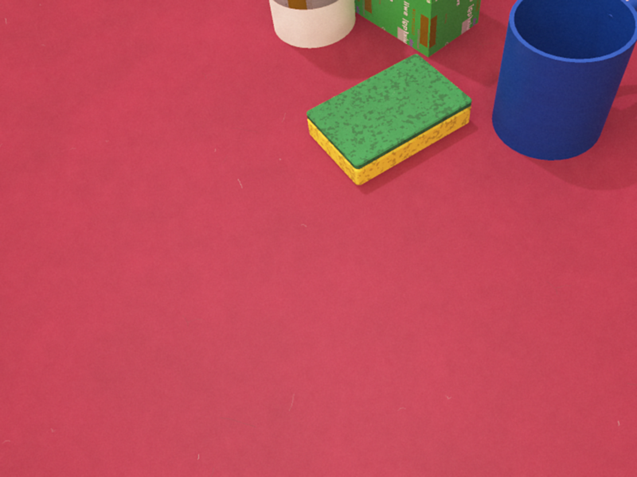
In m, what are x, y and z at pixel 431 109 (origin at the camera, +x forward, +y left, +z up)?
(0.480, -0.085, 0.097)

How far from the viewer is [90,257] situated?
46.5 centimetres

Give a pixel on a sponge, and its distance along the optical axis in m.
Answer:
(388, 118), 0.480 m

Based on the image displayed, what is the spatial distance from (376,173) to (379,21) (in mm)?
175

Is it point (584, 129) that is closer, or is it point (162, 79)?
point (584, 129)

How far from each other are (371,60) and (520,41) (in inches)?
6.56

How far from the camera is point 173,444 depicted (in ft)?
1.251

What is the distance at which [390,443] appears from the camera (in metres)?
0.369

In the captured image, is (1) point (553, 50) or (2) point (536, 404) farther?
(1) point (553, 50)

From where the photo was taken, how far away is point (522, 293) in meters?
0.414

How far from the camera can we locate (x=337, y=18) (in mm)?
554

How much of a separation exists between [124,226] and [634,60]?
43.0 cm

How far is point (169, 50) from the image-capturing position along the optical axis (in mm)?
589

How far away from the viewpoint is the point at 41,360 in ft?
1.383

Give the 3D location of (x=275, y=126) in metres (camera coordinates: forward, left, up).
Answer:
(0.521, 0.035, 0.091)

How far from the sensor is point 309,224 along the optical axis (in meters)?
0.462

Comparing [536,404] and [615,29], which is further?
[615,29]

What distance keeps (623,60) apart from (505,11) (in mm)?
191
